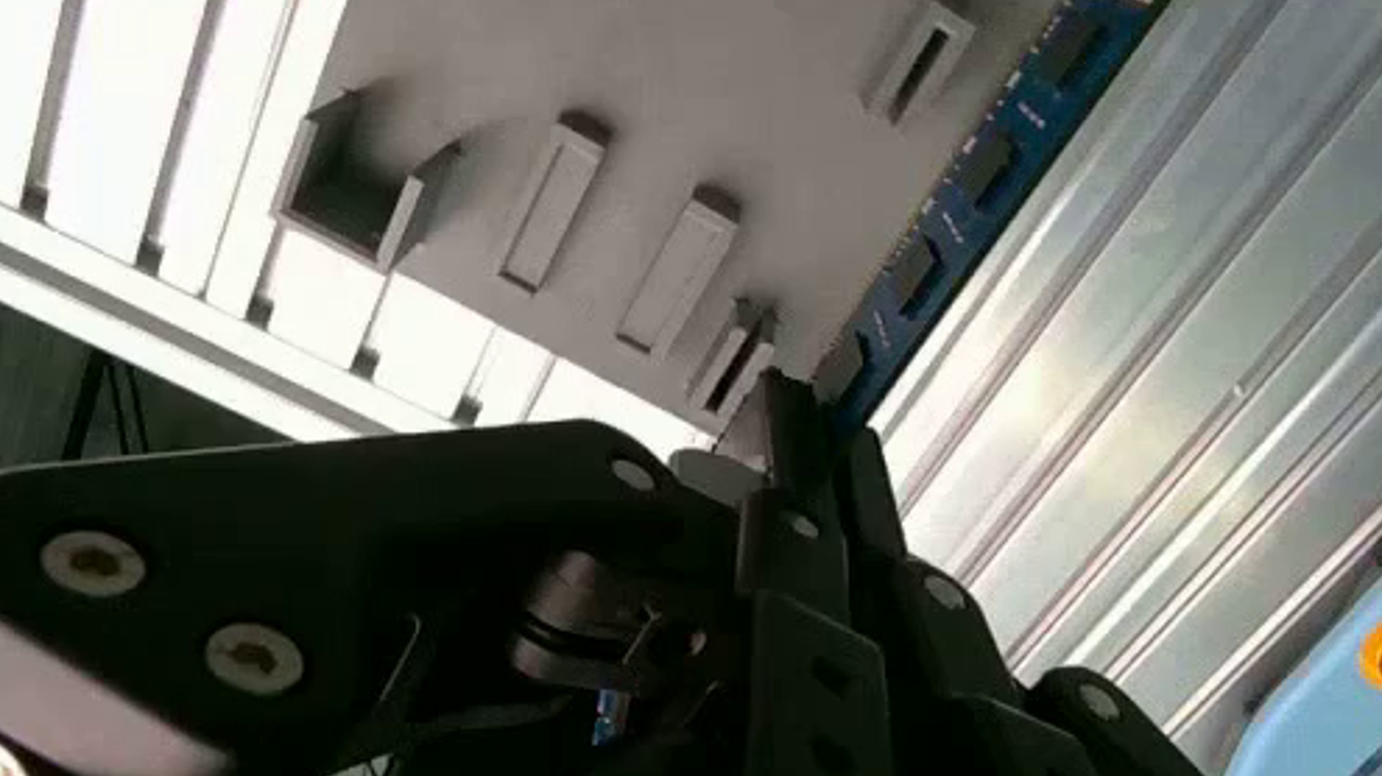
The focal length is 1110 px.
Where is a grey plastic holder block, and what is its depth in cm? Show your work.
Pixel: (570, 160)
Endpoints: (510, 284), (588, 120)
Apparent size = √((588 - 510)² + (284 - 120)²) = 182 px
Physical size ≈ 4.7 cm
Depth = focal length × physical size / apparent size = 1110 × 4.7 / 182 = 28.7 cm
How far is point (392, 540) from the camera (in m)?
0.09
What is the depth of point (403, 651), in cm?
9.7
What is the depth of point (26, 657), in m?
0.07
